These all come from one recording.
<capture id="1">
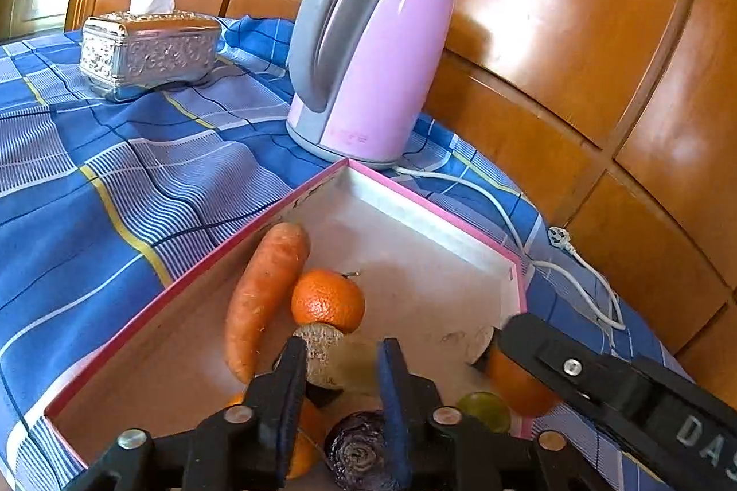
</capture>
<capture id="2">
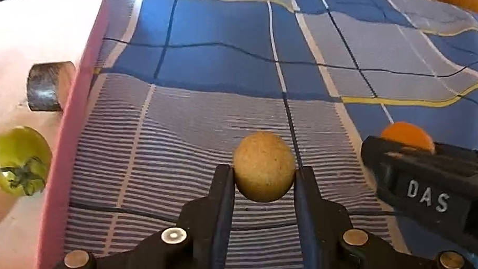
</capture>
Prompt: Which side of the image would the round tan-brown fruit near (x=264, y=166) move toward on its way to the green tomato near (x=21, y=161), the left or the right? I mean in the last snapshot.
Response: Left

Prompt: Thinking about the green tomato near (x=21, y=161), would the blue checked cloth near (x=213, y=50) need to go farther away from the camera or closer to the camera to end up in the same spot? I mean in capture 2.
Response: Closer

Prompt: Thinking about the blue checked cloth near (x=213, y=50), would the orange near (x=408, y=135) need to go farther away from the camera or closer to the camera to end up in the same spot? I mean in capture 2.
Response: Farther

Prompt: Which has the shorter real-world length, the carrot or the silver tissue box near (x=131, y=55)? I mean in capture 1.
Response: The carrot

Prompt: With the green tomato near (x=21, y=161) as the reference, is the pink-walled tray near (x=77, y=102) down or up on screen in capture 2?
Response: Up

